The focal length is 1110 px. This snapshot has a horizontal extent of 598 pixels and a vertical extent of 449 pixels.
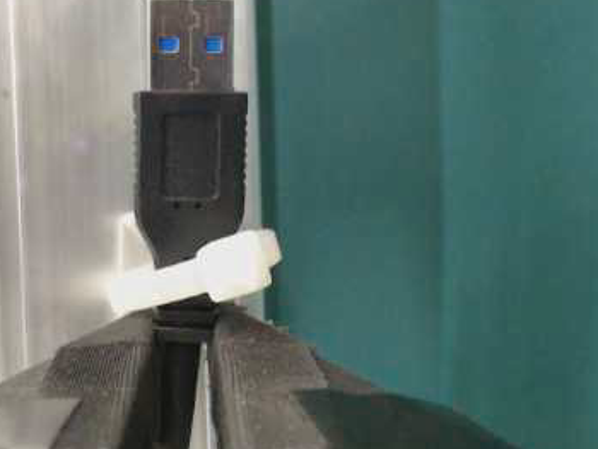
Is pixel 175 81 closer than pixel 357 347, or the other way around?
pixel 175 81

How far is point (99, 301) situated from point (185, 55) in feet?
0.20

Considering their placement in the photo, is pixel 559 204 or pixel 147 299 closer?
pixel 147 299

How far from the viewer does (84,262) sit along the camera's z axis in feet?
0.64

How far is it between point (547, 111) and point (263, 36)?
2.39 inches

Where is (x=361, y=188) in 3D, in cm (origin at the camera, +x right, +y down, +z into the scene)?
(1.2, -0.7, 22.2)

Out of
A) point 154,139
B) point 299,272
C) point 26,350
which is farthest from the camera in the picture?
point 299,272

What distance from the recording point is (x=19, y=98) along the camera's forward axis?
195 millimetres

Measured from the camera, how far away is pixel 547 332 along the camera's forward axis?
232 mm

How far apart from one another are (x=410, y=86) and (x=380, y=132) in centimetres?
1.1

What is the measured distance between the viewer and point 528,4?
0.23 m

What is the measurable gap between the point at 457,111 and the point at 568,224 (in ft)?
0.11

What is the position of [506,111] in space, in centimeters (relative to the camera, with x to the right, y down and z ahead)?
(4.2, -2.3, 23.0)

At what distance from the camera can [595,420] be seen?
0.772 feet

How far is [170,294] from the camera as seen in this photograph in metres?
0.15

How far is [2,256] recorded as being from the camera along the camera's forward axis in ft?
0.63

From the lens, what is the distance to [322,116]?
0.22 metres

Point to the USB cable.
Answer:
[192,168]
